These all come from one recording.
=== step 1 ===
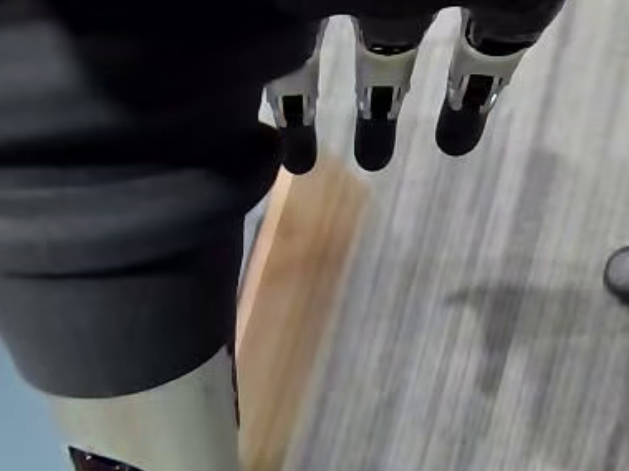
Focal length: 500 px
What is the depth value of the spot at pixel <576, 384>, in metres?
0.538 metres.
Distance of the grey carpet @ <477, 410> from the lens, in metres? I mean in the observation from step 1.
0.571 metres.
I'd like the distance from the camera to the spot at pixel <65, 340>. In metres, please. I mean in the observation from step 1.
0.053 metres.
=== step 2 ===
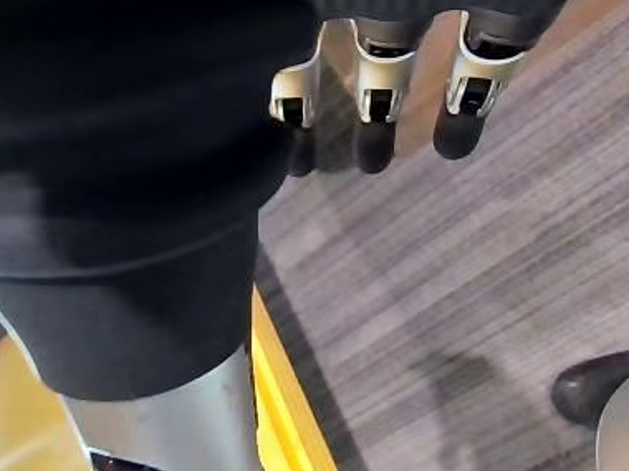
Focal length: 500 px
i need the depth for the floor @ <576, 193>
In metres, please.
0.601 metres.
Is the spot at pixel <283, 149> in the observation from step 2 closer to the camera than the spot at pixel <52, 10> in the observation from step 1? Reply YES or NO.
NO.
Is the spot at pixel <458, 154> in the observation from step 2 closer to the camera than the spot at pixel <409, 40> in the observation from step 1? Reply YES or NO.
NO.
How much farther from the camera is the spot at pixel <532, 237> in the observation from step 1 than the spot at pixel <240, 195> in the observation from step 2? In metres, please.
0.526 metres.
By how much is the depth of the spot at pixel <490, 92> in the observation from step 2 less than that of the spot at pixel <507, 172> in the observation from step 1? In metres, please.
0.456 metres.
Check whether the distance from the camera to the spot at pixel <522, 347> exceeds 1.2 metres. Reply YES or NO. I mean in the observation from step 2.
NO.
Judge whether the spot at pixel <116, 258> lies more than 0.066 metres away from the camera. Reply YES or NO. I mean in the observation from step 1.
NO.
